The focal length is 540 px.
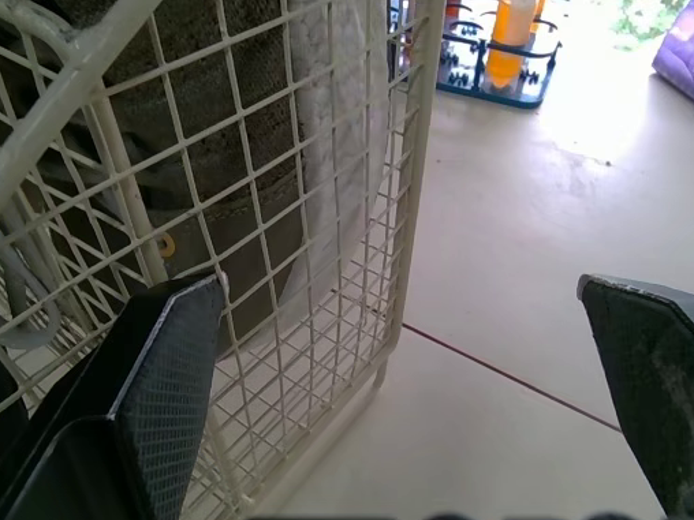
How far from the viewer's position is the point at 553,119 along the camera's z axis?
423mm

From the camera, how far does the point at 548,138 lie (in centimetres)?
40.0

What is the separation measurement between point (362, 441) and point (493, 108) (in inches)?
12.32

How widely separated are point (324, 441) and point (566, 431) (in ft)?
0.329

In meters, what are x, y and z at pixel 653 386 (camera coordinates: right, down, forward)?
(0.045, 0.018, 0.075)

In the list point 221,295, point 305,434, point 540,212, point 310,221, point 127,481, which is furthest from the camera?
point 540,212

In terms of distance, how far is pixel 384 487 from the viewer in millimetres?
202

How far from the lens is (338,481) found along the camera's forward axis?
203 millimetres

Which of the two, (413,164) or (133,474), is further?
(413,164)

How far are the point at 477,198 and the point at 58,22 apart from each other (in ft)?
0.957

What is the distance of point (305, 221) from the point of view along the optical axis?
14.1 centimetres

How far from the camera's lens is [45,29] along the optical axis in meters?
0.075

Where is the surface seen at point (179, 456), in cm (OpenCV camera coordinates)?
(-2.4, 2.8, 7.5)

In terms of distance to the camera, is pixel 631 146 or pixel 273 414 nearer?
pixel 273 414

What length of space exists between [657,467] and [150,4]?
0.098m

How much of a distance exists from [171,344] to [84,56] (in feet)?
0.133

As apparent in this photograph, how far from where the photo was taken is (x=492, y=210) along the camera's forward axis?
12.97 inches

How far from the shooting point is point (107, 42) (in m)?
0.074

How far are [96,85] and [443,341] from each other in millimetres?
207

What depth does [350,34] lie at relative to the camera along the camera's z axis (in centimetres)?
13.2

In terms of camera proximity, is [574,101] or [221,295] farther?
[574,101]

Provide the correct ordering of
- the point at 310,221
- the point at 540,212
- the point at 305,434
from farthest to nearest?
the point at 540,212
the point at 305,434
the point at 310,221

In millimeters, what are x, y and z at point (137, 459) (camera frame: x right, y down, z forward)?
(-25, 24, 63)
